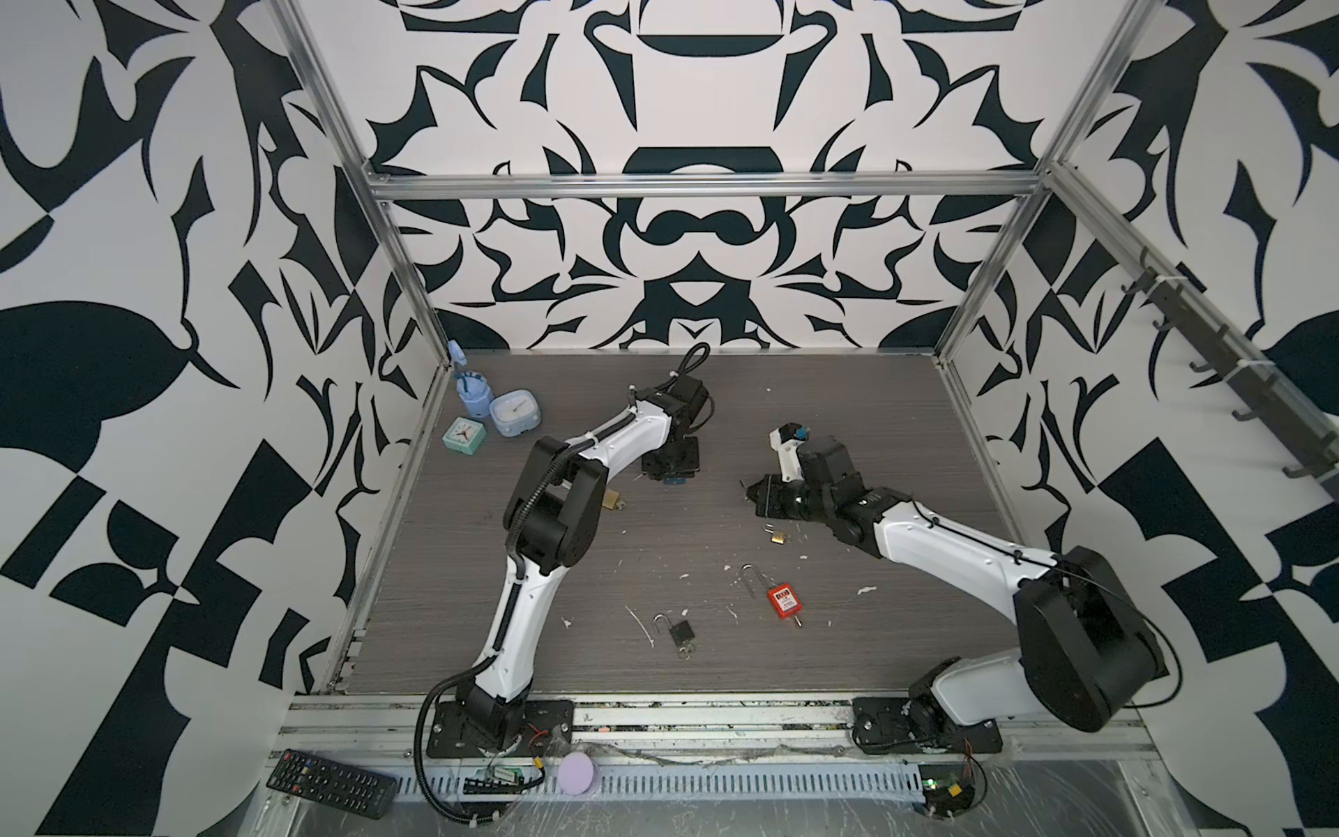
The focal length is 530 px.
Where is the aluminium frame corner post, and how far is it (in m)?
(434, 328), 1.195 m
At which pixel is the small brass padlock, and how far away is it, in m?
(777, 536), 0.940 m
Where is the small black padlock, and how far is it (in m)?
(682, 633), 0.840 m
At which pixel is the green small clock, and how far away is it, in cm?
(462, 434), 106.0 cm
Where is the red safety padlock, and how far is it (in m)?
(782, 597), 0.861 m
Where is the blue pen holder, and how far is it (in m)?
(475, 393), 1.065 m
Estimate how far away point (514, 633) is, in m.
0.62
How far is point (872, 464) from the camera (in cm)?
71.3
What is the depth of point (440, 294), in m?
1.15
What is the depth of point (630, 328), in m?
1.24
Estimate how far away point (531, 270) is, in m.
1.12
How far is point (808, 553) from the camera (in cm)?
93.6
